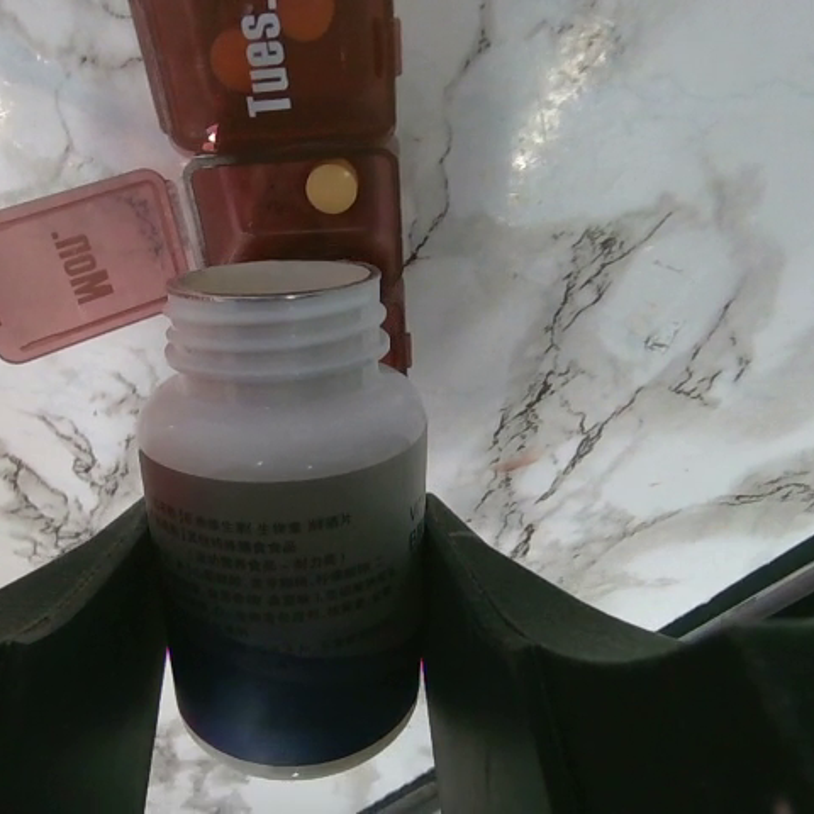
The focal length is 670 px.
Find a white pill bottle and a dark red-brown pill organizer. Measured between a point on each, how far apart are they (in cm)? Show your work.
White pill bottle: pixel (282, 424), depth ≈ 9.6 cm
Dark red-brown pill organizer: pixel (297, 161), depth ≈ 11.6 cm
Difference in the image plane ≈ 4.6 cm
Depth difference = 11.6 − 9.6 = 2.0 cm
Straight-line distance = √(difference in the image plane² + depth difference²) = √(4.6² + 2.0²) = 5.0 cm
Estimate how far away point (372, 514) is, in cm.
10.1
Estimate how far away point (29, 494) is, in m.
0.22
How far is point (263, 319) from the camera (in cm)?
9.3
